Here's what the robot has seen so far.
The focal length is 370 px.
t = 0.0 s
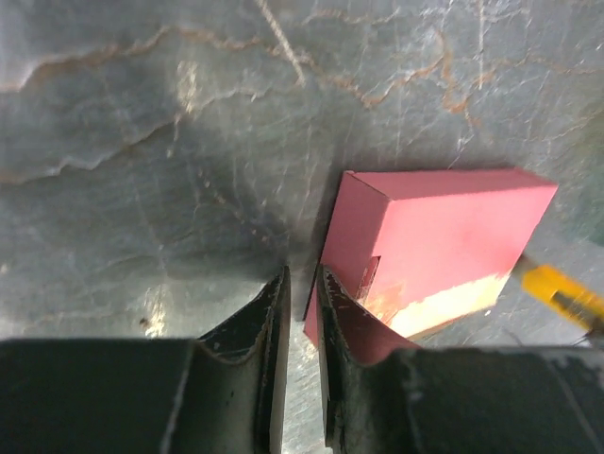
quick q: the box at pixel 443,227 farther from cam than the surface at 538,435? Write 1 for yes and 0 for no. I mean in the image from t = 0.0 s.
1

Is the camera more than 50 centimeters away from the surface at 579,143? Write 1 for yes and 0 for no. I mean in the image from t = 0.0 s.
0

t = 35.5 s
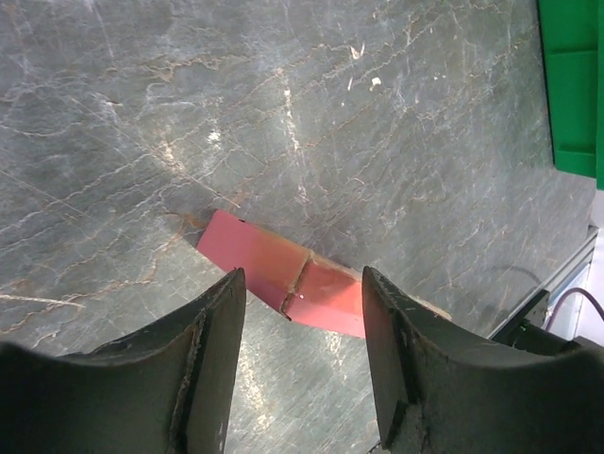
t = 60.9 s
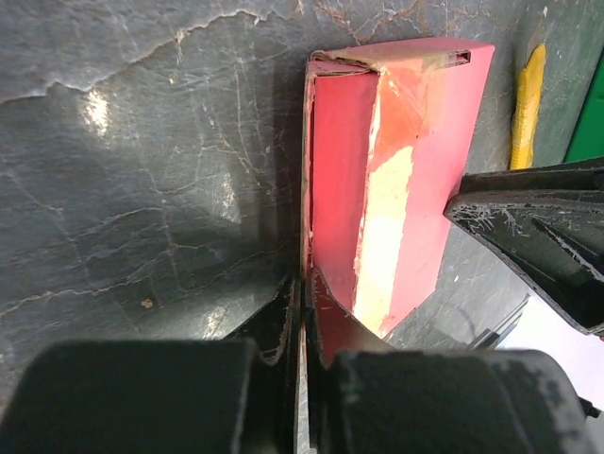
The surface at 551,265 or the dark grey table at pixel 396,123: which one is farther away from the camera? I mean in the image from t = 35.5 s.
the surface at 551,265

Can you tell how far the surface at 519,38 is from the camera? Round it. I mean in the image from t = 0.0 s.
approximately 15 centimeters

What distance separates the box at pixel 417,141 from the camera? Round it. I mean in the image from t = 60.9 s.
approximately 13 centimeters

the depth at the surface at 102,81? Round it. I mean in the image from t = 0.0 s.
approximately 9 centimeters

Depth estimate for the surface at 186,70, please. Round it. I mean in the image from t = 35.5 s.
approximately 17 centimeters

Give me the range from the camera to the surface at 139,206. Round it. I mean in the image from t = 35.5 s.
approximately 17 centimeters

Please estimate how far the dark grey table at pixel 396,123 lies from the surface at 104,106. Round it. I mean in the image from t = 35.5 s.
approximately 19 centimeters

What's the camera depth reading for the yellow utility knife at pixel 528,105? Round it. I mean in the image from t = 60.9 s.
approximately 24 centimeters

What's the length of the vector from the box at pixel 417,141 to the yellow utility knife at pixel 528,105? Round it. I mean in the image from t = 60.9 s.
approximately 17 centimeters

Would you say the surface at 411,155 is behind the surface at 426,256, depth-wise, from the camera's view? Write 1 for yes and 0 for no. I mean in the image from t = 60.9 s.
0

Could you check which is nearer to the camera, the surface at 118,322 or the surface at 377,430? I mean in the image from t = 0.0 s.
the surface at 377,430

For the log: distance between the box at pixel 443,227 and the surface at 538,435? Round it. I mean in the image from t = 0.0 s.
approximately 12 centimeters

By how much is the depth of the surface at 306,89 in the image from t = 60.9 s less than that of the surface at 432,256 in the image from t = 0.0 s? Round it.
5 centimeters

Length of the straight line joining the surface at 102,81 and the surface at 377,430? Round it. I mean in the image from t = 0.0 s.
approximately 9 centimeters

